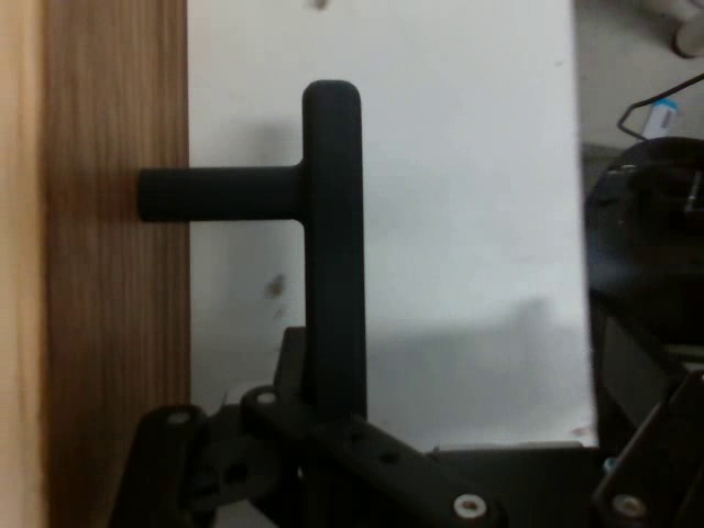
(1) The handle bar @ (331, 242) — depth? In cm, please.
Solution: Looks like 14.2 cm.
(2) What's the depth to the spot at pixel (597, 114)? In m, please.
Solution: The spot at pixel (597, 114) sits about 0.785 m away.
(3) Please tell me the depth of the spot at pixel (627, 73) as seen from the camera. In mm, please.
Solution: Somewhere near 789 mm.
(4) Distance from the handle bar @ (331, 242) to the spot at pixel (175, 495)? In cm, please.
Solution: Just about 6.1 cm.
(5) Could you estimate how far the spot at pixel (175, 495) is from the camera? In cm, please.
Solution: Around 10.3 cm.
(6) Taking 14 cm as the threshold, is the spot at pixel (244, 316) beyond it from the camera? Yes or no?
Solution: Yes
